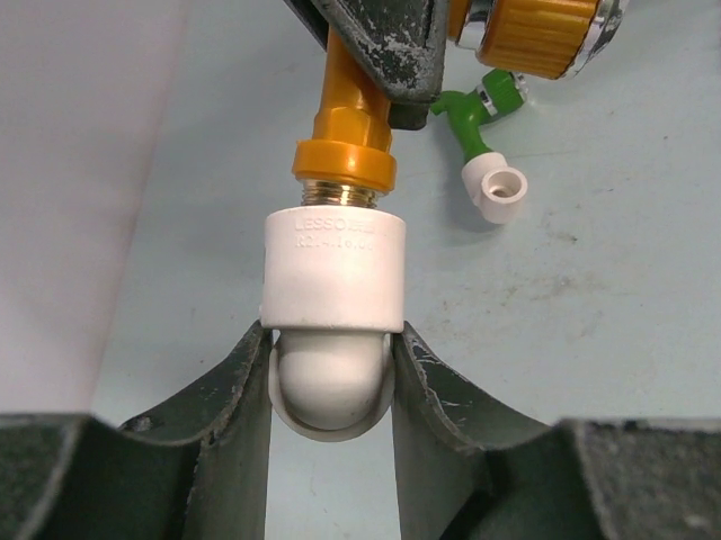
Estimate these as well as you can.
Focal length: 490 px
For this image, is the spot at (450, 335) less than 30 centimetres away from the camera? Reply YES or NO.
NO
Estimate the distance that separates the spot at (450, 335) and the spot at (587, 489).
Straight line: 37.5 centimetres.
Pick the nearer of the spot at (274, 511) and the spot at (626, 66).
Closer: the spot at (626, 66)
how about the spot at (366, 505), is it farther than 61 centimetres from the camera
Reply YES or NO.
NO
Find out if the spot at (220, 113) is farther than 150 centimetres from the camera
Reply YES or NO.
NO
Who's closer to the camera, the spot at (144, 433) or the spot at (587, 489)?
Looks like the spot at (587, 489).
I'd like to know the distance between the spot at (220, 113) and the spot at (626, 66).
That's roughly 50.4 centimetres.
